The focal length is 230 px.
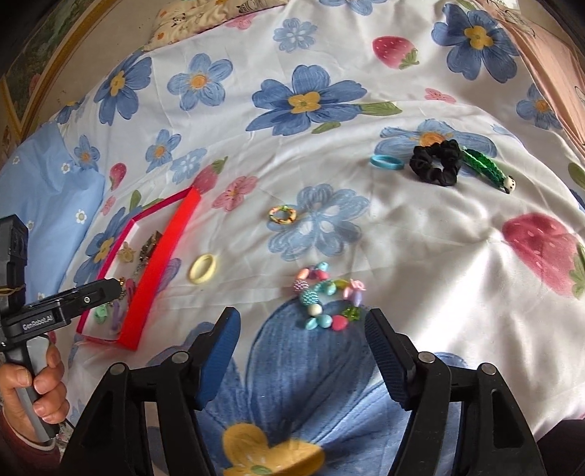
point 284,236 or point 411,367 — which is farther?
point 284,236

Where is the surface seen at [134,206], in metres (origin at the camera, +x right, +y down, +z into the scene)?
(-0.424, -0.088, 0.517)

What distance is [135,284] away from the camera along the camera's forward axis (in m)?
0.28

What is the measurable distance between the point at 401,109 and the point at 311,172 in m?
0.25

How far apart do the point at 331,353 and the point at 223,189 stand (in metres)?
0.32

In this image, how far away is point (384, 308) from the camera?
14.9 cm

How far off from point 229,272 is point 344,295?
124 mm

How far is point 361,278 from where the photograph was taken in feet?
0.58

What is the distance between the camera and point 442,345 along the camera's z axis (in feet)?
0.37

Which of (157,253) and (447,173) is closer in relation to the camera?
(447,173)

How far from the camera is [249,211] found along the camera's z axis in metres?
0.30

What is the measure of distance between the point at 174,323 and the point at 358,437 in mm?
196

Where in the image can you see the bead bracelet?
[325, 299]

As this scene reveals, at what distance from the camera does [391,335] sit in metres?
0.08

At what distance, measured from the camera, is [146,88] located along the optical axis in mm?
467

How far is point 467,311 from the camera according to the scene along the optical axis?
12.0 centimetres

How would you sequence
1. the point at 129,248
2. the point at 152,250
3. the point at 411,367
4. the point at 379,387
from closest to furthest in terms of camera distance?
the point at 411,367 → the point at 379,387 → the point at 152,250 → the point at 129,248

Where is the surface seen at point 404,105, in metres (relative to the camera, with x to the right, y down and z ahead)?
(0.218, -0.267, 0.370)
